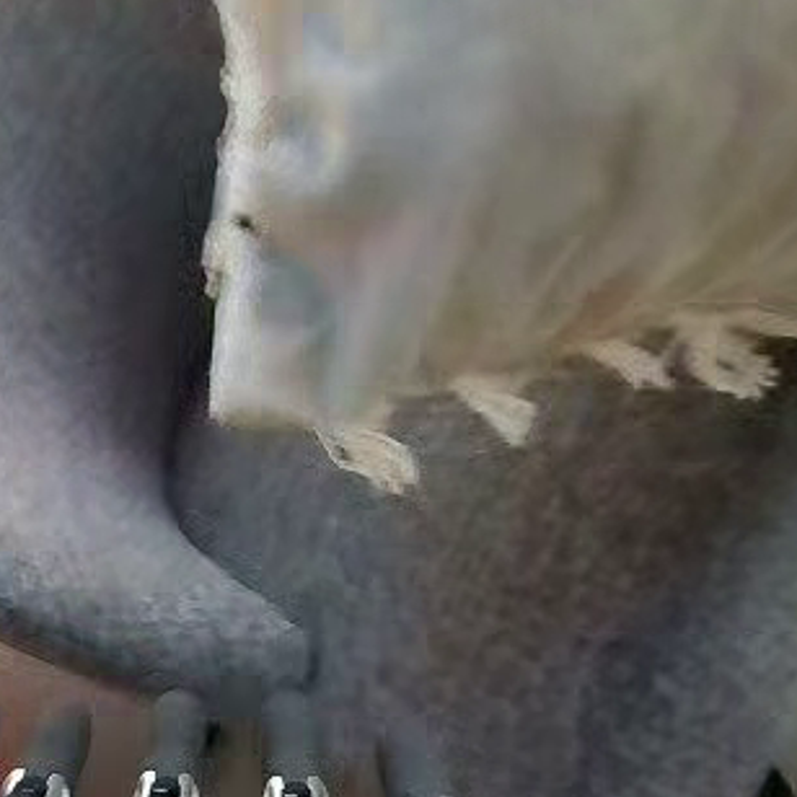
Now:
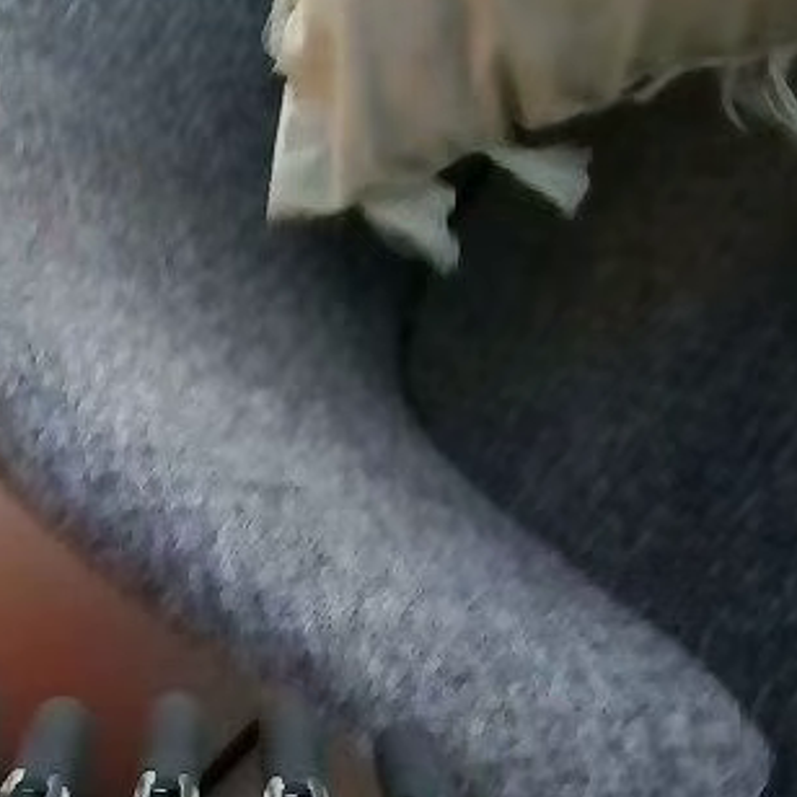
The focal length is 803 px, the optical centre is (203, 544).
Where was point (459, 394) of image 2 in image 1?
[191, 490]
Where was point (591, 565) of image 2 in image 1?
[249, 575]
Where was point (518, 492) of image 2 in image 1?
[218, 543]
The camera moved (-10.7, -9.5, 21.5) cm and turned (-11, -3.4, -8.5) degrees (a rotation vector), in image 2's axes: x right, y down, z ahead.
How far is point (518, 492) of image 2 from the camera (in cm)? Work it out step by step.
Match in image 1: (218, 543)
Lens distortion: small
Without the rotation = (218, 543) rotated by (11, 3.4, 8.5) degrees = (278, 393)
Disparity in x = 278 - 518 = -240 px
Pixels from centre = 278 - 203 = 75 px
Depth = (focal length * move right - pixels from centre * move ahead) / disparity = (803 * (-10.7) - 75 * 21.5) / (-240) = (-8592.1 - 1612.5) / (-240) = -10204.6 / (-240) = 42.5 cm
